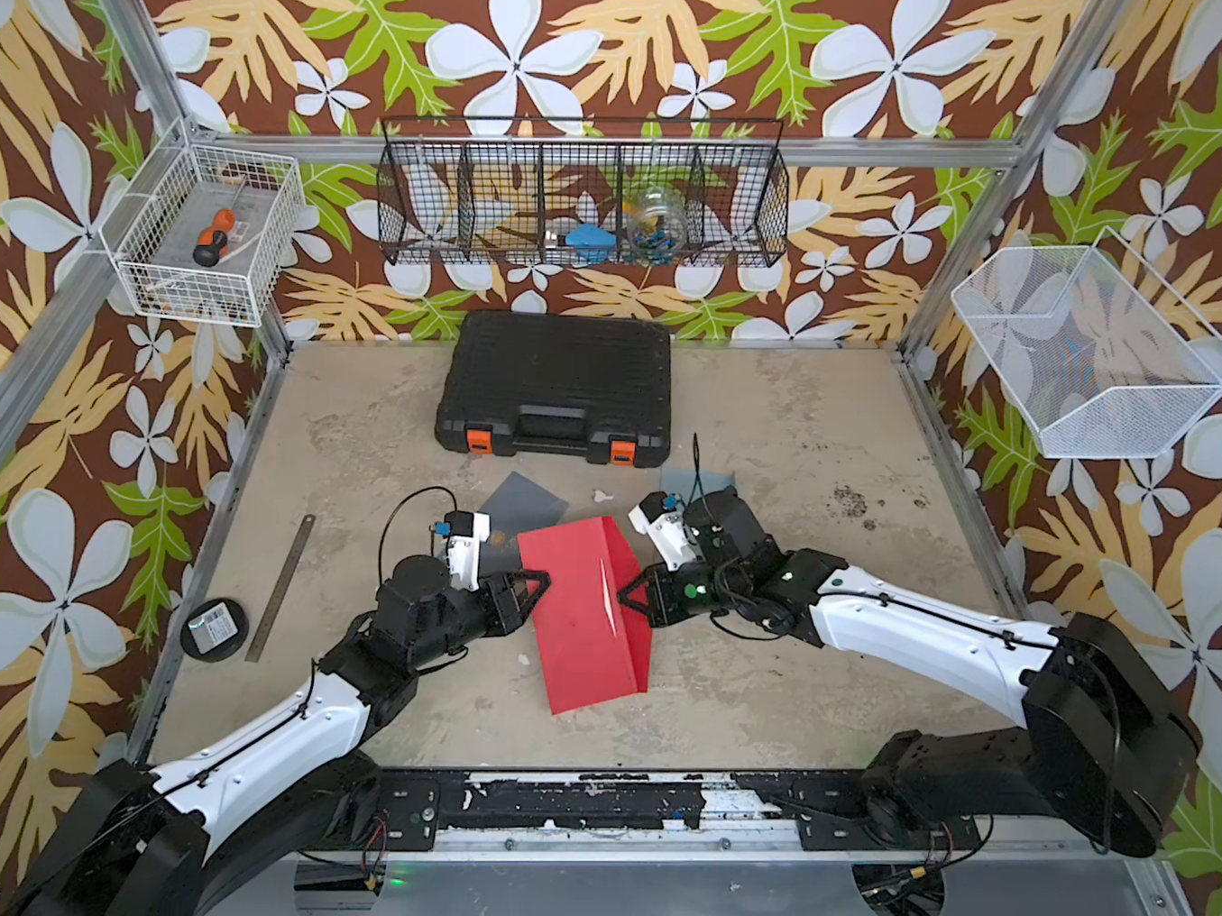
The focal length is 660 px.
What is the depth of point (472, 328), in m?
1.156
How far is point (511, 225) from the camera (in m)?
1.020
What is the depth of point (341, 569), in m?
0.965
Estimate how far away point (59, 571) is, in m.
0.714
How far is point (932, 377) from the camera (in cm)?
122.1
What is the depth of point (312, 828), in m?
0.610
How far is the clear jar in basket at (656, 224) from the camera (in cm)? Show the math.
Physical span: about 11.8 cm
Opposite edges: (656, 183), (656, 265)
Apparent span = 265 - 183 = 82 px
Depth = focal length * physical span / apparent span = 660 * 11.8 / 82 = 95.0 cm
